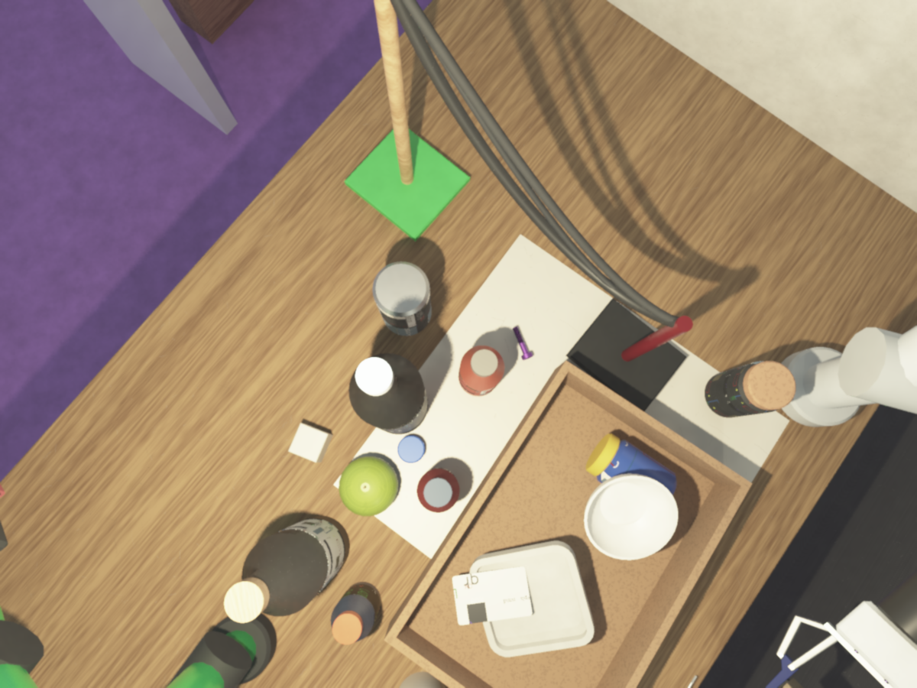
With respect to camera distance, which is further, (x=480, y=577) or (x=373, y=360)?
(x=480, y=577)

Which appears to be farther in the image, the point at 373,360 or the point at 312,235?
the point at 312,235

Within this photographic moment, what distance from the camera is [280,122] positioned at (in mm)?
1889

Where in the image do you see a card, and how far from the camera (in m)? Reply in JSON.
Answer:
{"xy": [491, 595], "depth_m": 0.723}

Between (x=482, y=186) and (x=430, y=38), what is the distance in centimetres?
36.5

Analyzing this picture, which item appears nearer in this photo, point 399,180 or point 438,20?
point 399,180

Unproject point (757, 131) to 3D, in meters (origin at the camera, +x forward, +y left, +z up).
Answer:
(0.896, -0.430, 0.305)

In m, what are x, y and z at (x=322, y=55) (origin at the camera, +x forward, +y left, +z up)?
(1.933, 0.423, 0.895)

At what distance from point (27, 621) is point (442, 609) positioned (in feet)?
1.651

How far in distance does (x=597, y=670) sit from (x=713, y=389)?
1.229ft

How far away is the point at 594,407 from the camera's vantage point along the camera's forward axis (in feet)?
2.676

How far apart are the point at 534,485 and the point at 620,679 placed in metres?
0.236

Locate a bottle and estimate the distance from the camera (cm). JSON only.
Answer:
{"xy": [289, 569], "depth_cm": 55.8}

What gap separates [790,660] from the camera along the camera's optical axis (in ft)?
2.259

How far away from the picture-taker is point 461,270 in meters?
0.848

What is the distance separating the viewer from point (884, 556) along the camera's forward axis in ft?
3.129

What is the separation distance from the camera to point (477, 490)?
0.775m

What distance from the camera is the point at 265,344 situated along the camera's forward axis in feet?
2.701

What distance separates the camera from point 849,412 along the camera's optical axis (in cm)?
79.1
